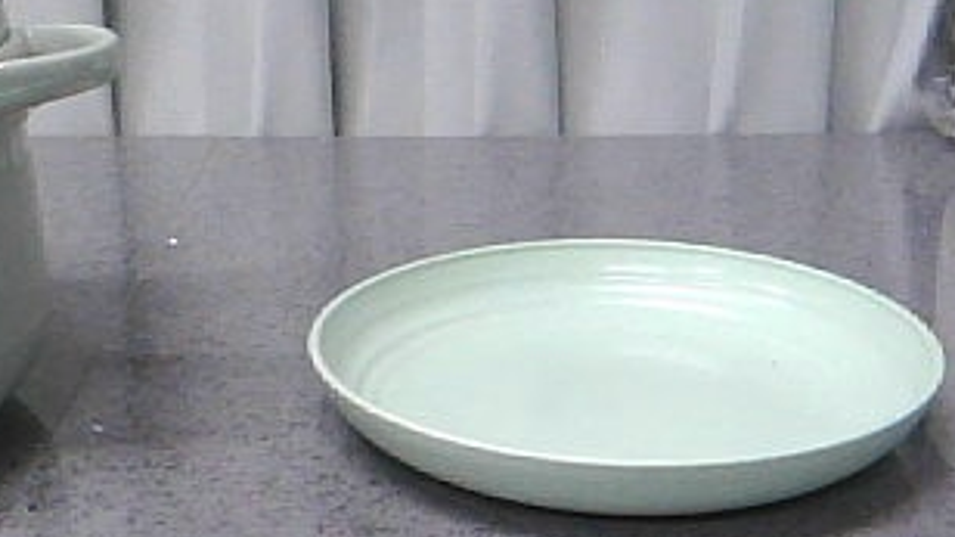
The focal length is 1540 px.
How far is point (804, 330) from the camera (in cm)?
52.9
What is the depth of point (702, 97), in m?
0.891
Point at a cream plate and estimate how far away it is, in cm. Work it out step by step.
Pixel: (609, 377)
Endpoints: (324, 377), (941, 377)
Size in the image = 941 - 324 = 617 px
True size ≈ 18.8 cm
Depth = focal length · true size / size in the image = 1540 · 18.8 / 617 = 46.9 cm
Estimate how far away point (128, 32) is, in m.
0.869
